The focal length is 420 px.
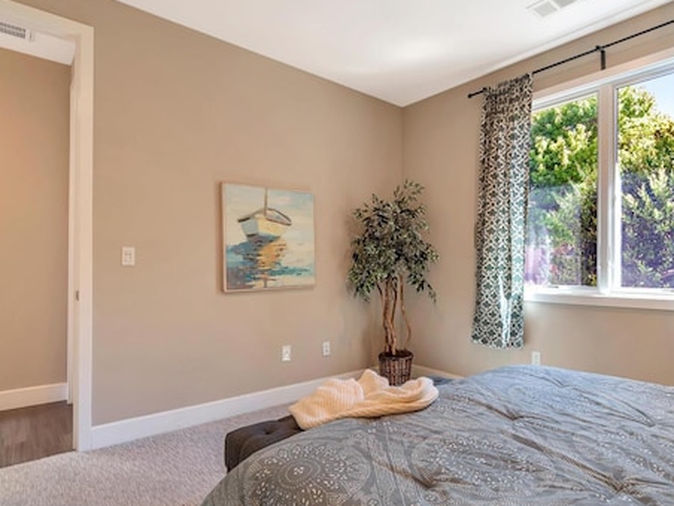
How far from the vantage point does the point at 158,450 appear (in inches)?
102

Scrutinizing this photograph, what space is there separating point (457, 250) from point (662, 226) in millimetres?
1589

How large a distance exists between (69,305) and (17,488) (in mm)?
1849

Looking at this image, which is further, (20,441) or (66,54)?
(66,54)

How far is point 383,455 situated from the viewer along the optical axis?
105 centimetres

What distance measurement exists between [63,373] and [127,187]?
1.97 meters

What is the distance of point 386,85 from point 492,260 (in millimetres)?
1860

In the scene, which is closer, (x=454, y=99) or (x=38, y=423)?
(x=38, y=423)

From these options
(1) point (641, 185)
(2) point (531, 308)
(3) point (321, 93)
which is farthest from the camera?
(3) point (321, 93)

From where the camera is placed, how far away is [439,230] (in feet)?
12.8

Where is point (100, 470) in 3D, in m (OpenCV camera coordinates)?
(-1.26, 1.18, 2.36)

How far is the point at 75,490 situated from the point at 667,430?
2.58m

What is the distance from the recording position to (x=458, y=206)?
3731mm

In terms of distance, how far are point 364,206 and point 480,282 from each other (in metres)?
1.29

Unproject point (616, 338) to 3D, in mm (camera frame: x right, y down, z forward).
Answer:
(1887, 571, 2610)

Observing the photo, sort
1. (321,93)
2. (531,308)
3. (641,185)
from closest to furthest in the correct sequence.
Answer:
(641,185)
(531,308)
(321,93)

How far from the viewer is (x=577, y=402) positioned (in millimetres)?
1445

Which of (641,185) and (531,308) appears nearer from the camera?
(641,185)

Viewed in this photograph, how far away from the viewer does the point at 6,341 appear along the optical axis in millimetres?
3563

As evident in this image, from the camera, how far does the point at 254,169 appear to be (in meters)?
3.34

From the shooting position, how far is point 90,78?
2.74 meters

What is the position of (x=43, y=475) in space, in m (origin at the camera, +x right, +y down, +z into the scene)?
(-1.52, 1.18, 2.34)

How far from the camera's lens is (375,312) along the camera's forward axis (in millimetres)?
4028
